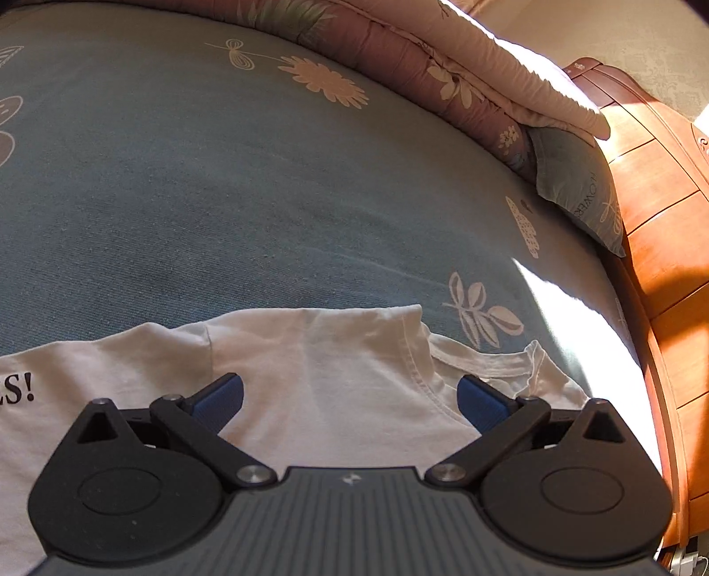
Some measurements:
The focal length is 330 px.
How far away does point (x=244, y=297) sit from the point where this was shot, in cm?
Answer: 22.0
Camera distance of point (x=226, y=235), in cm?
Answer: 24.4
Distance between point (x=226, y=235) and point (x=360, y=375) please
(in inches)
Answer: 5.9
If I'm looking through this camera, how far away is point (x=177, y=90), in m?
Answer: 0.339
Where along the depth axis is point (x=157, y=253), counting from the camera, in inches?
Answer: 8.0
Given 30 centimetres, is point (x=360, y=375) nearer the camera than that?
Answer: Yes.
